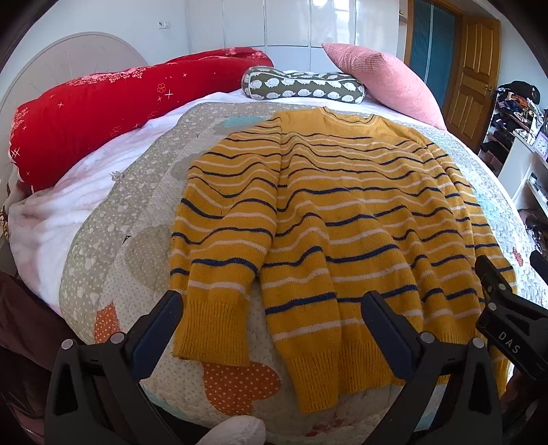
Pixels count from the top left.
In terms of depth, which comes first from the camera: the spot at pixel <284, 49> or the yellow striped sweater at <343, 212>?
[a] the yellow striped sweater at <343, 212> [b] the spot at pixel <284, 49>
[a] the yellow striped sweater at <343, 212>
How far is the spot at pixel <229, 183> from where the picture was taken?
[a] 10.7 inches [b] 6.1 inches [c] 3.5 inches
[a] 10.7 inches
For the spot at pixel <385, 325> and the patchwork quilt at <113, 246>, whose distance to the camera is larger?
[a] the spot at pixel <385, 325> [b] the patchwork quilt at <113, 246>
[b] the patchwork quilt at <113, 246>
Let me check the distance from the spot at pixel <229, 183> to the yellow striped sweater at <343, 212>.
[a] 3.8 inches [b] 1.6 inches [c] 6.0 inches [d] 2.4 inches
[c] 6.0 inches
